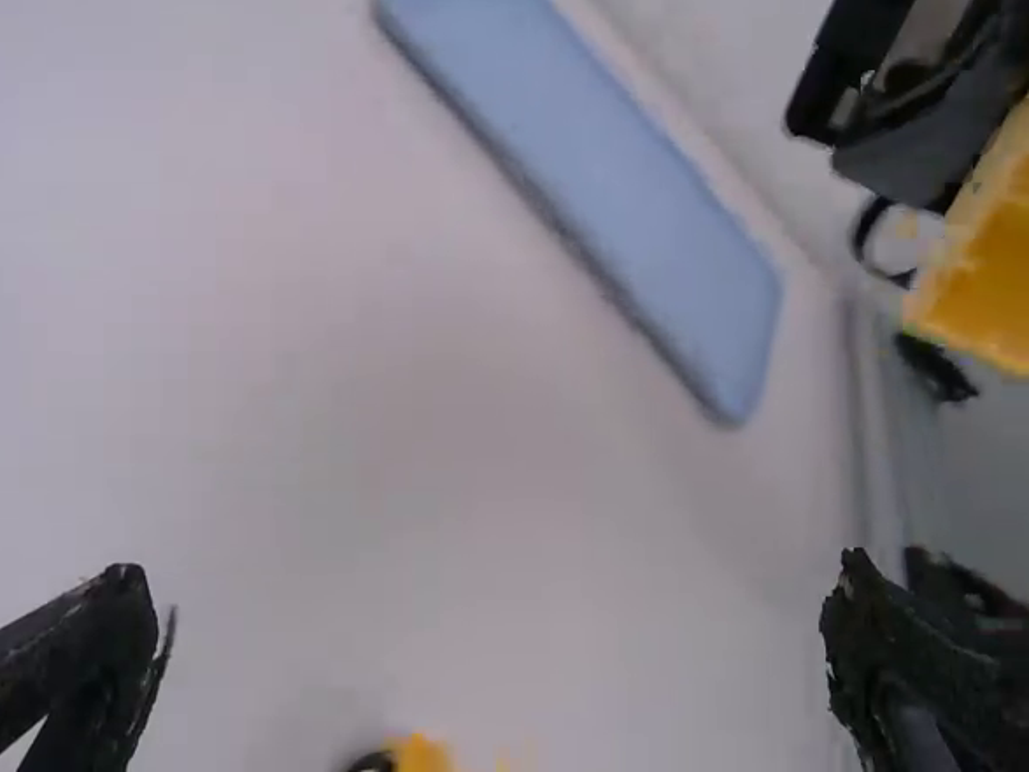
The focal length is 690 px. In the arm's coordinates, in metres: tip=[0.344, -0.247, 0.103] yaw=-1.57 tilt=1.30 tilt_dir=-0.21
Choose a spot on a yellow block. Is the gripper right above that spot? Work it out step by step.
Yellow block: at (980, 272)
Going straight down, the gripper lands: below the image
Gap right in the image: about 0.070 m
Gap up in the image: about 0.060 m
Image right, in the arm's axes = (cos(yaw), sin(yaw)) = (cos(-1.57), sin(-1.57)) = (0.001, -1.000)
Image up, in the arm's axes = (-sin(yaw), cos(yaw)) = (1.000, 0.001)
Move = gap right * image right + gap up * image up = 0.070 * (0.001, -1.000) + 0.060 * (1.000, 0.001) = (0.060, -0.070) m
Target = tip + move = (0.344, -0.247) + (0.060, -0.070) = (0.404, -0.317) m
Distance to move = sqrt(0.060^2 + (-0.070)^2) = 0.092 m
Lined up (within 0.02 m)? 0.092 >= 0.02, so no
